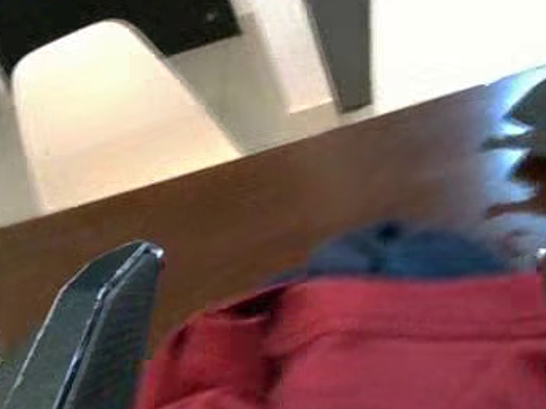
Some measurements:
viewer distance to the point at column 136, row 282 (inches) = 4
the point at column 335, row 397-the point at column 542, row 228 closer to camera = point at column 335, row 397
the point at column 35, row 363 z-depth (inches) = 3
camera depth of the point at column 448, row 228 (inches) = 20
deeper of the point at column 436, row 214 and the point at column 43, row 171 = point at column 43, row 171
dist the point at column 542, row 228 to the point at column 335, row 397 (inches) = 14
